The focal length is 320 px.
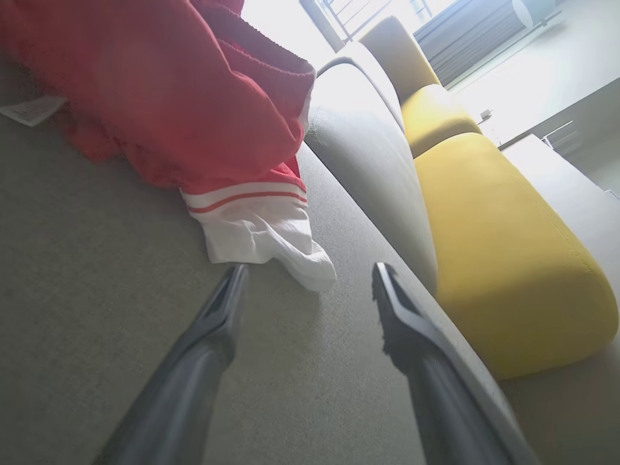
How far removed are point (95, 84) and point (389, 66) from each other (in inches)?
100.19

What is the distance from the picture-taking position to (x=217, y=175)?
20.1 centimetres

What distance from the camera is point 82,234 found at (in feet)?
0.54

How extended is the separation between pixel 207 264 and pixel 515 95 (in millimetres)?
2366

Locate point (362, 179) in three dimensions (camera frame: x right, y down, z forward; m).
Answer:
(0.117, -0.120, 0.705)

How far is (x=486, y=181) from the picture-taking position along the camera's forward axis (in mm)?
1063

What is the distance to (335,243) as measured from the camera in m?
0.35

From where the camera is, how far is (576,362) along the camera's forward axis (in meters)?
0.78

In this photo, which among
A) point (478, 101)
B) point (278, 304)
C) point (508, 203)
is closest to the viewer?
point (278, 304)

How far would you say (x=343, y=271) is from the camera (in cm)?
33.7

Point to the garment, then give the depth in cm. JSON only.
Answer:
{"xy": [173, 103], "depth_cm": 16.4}

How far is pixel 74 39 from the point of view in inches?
5.48

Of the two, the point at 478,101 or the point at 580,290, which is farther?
the point at 478,101

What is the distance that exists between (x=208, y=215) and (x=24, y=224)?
0.319 feet

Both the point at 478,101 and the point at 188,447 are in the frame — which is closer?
the point at 188,447

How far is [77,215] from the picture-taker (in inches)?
6.51

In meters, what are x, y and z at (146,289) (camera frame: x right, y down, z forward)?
(-0.092, 0.032, 0.177)

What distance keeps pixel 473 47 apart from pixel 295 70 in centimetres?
333.7
